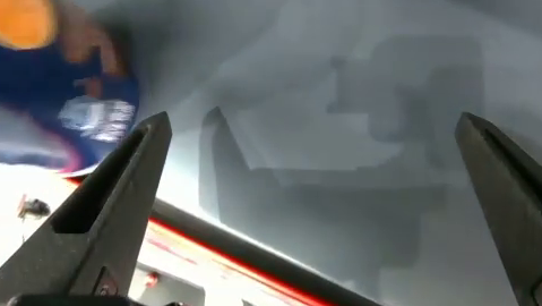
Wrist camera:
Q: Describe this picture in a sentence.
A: Two dark gripper fingers reach in over a smooth grey surface with shadows on it, next to a red-edged strip and a blurry, mostly blue item with an orange patch near it.
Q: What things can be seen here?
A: Gripper fingers, grey surface, shadows, red-edged strip, blurry blue item
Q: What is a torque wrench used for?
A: It tightens a nut or bolt to a set amount of turning force.
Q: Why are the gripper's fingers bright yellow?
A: They aren't yellow; they're dark grey.
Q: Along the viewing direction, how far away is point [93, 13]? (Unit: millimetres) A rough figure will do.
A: 172
